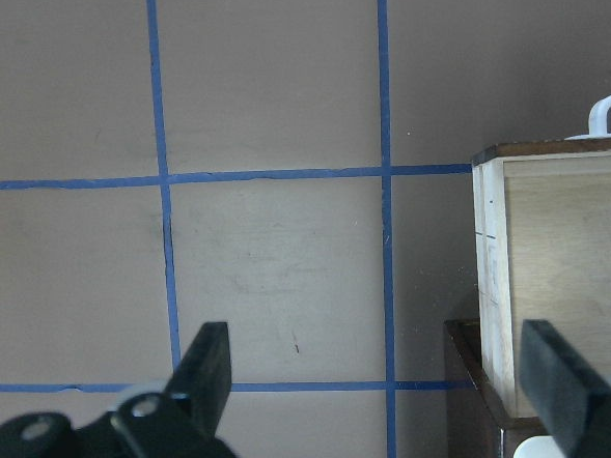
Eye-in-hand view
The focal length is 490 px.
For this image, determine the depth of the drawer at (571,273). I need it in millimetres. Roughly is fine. 385 millimeters.
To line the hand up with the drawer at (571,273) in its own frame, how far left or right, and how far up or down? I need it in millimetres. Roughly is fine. Right by 167 millimeters, down by 59 millimeters.
